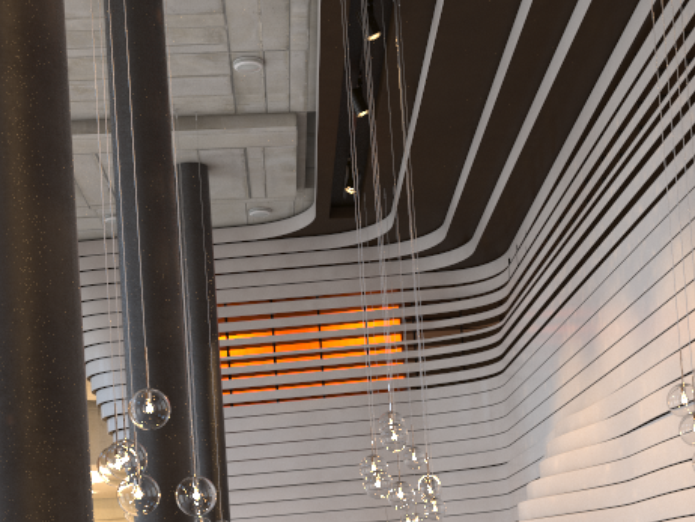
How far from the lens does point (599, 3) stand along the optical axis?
969 cm

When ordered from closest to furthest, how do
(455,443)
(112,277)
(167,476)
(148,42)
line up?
(167,476) < (148,42) < (455,443) < (112,277)

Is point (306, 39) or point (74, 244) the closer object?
point (74, 244)

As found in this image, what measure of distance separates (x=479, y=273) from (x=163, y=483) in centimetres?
905

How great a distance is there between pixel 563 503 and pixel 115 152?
4664 millimetres

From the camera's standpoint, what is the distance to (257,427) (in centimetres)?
1658

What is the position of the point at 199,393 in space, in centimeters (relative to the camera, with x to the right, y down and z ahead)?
(-151, 134, 1361)

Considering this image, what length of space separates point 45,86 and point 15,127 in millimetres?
169

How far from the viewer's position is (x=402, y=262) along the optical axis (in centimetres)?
1684

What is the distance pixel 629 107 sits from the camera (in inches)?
400

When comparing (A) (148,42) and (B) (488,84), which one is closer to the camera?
(A) (148,42)

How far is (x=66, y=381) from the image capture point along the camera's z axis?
12.7 feet

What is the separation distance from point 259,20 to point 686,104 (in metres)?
4.14

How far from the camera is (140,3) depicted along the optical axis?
8841mm

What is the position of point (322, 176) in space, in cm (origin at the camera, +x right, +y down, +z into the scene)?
(-26, -87, 1473)

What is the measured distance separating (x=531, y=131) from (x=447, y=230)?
3735 mm

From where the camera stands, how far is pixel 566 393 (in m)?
12.1

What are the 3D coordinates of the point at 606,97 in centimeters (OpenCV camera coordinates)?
(206, -127, 1090)

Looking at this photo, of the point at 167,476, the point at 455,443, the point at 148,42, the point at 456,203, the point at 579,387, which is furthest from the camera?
the point at 455,443

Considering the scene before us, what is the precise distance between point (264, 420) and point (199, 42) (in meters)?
6.11

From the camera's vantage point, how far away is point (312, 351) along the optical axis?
16660 millimetres

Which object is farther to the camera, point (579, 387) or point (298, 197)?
point (298, 197)

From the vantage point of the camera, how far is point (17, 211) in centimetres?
391
